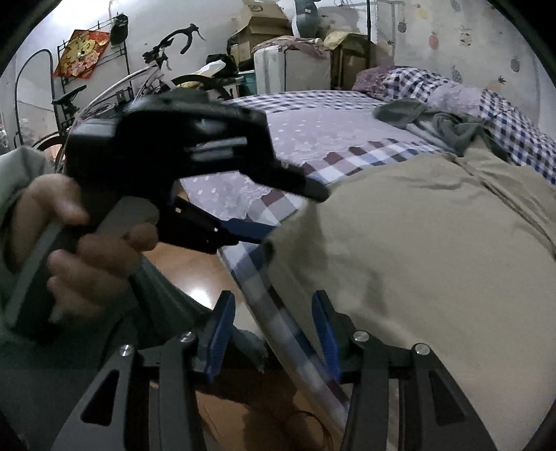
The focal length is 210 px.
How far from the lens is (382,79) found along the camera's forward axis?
679mm

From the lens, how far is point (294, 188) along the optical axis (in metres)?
0.142

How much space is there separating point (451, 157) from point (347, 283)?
37.4 cm

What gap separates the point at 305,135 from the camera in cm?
31.7

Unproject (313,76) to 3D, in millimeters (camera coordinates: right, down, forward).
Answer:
(237, -987, 996)

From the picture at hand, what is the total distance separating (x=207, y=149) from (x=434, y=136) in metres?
0.539

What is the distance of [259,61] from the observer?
3.364 ft

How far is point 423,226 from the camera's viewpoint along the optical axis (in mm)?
169

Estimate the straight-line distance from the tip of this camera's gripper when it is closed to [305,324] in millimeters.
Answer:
39

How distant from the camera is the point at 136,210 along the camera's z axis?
10.9cm

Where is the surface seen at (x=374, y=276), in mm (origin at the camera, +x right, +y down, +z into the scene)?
(78, 28, 155)

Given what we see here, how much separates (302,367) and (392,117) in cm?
58.9

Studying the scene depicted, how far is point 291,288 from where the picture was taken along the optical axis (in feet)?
0.555

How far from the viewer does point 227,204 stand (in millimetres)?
255

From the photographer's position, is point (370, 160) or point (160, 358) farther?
point (370, 160)

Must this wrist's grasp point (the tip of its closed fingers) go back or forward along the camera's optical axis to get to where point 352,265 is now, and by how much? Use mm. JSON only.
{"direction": "forward", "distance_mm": 37}

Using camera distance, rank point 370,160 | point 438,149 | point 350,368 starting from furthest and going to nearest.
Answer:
point 438,149, point 370,160, point 350,368

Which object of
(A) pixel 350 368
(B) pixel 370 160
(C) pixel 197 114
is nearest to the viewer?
(A) pixel 350 368

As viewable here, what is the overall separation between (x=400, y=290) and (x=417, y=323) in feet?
0.099

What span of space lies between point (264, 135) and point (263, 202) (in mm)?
127

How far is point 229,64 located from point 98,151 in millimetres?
1743

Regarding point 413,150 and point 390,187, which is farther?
point 413,150

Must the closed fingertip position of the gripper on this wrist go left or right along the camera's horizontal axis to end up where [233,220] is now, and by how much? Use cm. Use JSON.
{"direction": "left", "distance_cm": 3.7}

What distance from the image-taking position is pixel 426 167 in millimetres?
232

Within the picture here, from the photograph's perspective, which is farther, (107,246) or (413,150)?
(413,150)

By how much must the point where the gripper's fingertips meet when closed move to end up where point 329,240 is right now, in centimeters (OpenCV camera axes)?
(4.6, -3.7, 5.3)

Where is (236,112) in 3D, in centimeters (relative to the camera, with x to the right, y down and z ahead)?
(-2.0, -6.8, 9.9)
